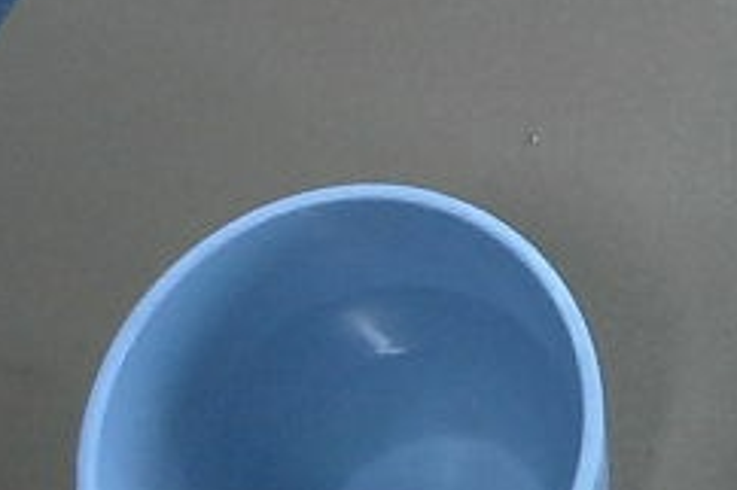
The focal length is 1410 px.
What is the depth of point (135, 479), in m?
0.218
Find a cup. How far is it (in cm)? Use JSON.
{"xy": [342, 479], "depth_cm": 28.2}
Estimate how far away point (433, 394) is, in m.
0.274
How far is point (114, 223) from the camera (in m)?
0.349
